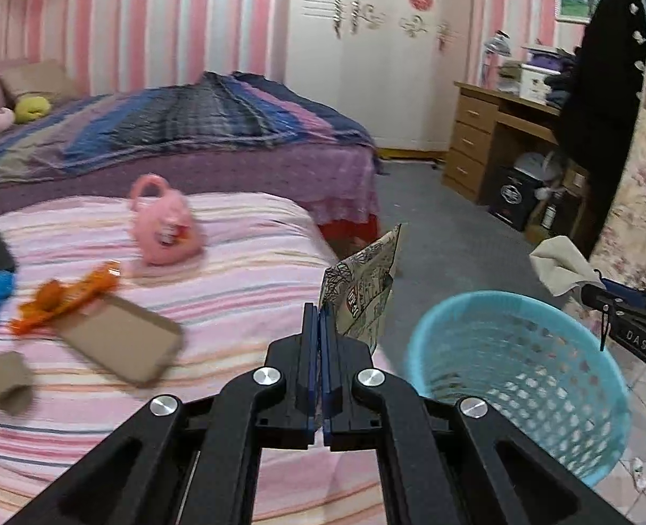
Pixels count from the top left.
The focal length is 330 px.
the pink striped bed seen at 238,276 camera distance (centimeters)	33
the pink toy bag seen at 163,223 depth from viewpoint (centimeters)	32
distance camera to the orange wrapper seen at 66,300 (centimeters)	26
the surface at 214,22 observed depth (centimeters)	203
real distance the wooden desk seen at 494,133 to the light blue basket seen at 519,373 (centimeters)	173
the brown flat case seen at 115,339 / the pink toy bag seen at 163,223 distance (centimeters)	13
